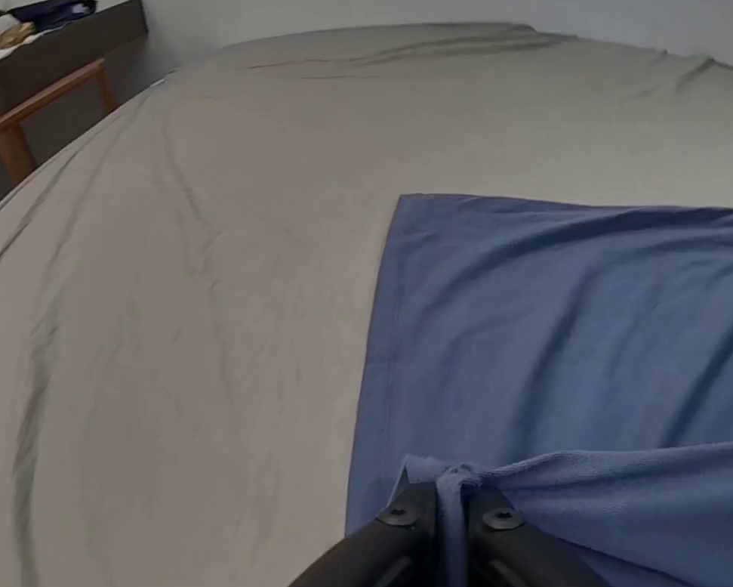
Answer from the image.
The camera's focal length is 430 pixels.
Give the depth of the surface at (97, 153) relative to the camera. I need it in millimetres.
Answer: 656 millimetres.
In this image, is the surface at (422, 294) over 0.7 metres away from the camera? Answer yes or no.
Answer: No.
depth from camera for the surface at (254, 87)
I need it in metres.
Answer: 0.755 metres.
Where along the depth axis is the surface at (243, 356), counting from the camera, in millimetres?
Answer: 289 millimetres.
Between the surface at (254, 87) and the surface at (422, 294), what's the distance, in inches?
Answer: 25.7 inches.
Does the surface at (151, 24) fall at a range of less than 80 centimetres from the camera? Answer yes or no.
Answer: No.
